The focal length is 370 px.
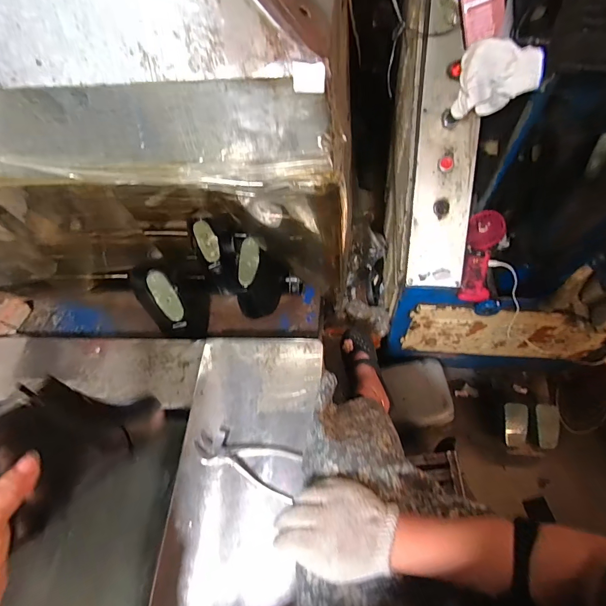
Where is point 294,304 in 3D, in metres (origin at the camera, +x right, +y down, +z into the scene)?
(-0.016, 0.005, 0.822)

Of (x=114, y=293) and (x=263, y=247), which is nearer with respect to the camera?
(x=263, y=247)

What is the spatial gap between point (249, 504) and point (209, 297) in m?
0.435

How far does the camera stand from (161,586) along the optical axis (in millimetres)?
523

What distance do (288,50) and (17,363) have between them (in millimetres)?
818

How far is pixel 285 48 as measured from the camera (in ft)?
1.182

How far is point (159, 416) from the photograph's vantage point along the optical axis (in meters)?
0.554

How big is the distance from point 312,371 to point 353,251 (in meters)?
0.610

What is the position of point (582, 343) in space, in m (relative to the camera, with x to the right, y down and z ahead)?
(0.807, 0.119, 1.018)

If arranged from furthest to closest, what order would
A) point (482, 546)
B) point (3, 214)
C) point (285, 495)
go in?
point (3, 214), point (285, 495), point (482, 546)

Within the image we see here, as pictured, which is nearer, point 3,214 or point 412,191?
point 3,214

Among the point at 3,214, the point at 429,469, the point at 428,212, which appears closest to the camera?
the point at 3,214

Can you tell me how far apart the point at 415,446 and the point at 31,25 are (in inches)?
53.30

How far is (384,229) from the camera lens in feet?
4.365

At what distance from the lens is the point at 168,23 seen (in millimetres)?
357

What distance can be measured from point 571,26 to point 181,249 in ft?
2.781

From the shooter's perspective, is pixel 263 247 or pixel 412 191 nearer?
pixel 263 247

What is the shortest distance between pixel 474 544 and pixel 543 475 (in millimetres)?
1083

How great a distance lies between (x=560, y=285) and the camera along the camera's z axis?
2.636 ft

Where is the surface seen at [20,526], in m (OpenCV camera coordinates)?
(-0.245, 0.196, 0.330)

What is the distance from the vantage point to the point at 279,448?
23.73 inches

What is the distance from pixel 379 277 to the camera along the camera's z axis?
3.936 feet

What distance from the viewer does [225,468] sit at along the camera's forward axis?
1.945 feet
